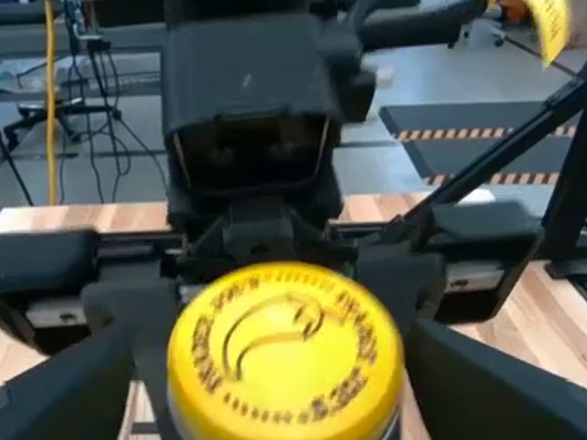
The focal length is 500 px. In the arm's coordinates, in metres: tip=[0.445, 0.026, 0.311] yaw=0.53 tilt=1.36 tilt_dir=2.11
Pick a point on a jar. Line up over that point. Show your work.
Jar: pixel (285, 359)
Where the gripper would land: (276, 343)
Offset right in the picture: about 0.001 m
Offset up in the picture: about -0.010 m
Picture right, in the arm's axes = (cos(yaw), sin(yaw)) = (cos(0.53), sin(0.53)) = (0.863, 0.506)
Picture up, in the arm's axes = (-sin(yaw), cos(yaw)) = (-0.506, 0.863)
Move = offset right * picture right + offset up * picture up = 0.001 * (0.863, 0.506) + (-0.010) * (-0.506, 0.863) = (0.006, -0.008) m
New position = tip + move = (0.445, 0.026) + (0.006, -0.008) = (0.451, 0.018) m
Length of the move = sqrt(0.006^2 + (-0.008)^2) = 0.010 m
Lined up before the move (within 0.02 m)? 0.010 < 0.02, so yes
